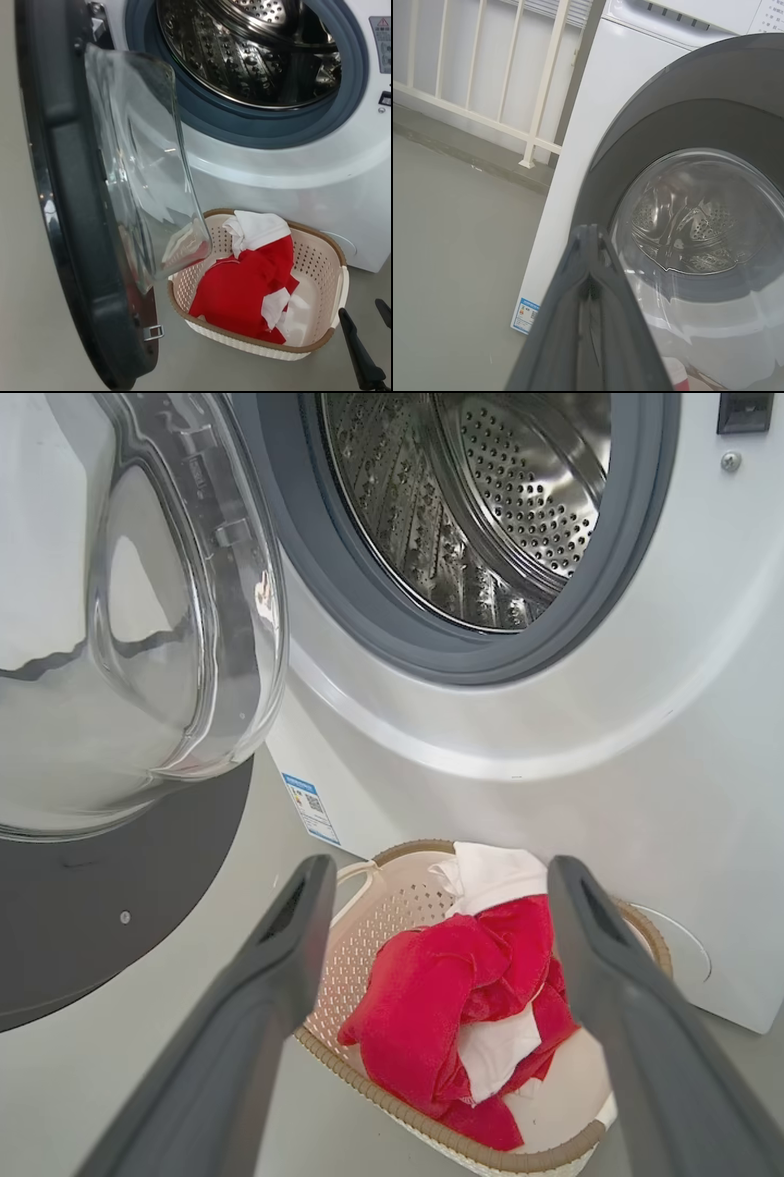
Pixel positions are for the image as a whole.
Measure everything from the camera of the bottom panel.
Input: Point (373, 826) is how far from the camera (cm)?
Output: around 64.6 centimetres
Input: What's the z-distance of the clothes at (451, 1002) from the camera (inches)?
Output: around 15.6 inches
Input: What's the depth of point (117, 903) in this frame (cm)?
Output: around 33.6 centimetres
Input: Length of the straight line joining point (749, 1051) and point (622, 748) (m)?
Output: around 0.307 metres
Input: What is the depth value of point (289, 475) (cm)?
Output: around 45.3 centimetres
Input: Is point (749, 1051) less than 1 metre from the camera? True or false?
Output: true
